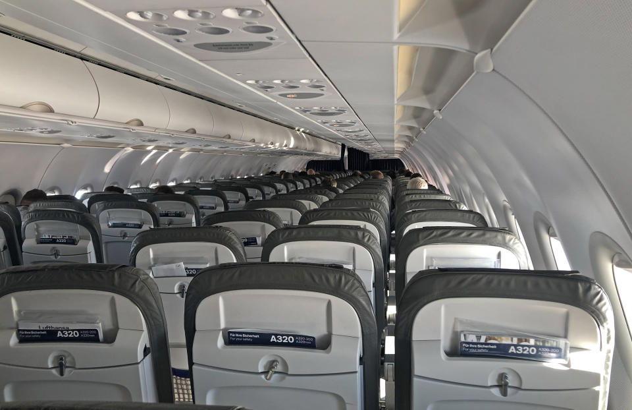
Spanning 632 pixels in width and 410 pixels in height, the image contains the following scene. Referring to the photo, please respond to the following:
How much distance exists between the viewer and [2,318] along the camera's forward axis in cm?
235

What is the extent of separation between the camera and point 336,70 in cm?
528

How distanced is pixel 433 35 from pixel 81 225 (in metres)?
3.77

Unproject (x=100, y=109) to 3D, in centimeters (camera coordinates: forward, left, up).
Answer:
(659, 258, 114)

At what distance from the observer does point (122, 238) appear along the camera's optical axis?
21.9 feet

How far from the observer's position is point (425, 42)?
12.5 ft

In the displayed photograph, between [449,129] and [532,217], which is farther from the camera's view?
[449,129]

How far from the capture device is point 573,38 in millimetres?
2324

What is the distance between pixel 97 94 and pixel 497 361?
579 cm

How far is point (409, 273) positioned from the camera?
3.73 meters

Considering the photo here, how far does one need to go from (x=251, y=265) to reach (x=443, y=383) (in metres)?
0.91

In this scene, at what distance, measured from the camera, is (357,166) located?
4475 centimetres

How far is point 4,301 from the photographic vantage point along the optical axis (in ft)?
7.65

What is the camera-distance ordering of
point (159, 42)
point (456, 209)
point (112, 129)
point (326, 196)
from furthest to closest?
point (326, 196)
point (112, 129)
point (456, 209)
point (159, 42)

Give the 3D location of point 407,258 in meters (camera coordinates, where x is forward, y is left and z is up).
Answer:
(3.72, -0.62, -0.36)

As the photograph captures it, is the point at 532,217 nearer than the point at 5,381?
No

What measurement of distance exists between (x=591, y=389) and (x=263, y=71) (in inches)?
169

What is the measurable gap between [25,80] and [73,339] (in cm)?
364

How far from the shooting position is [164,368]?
2.42m

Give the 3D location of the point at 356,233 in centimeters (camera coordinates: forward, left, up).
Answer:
(393, -29, -20)

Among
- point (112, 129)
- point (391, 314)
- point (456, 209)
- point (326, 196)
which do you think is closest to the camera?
point (391, 314)

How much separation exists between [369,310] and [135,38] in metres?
3.03
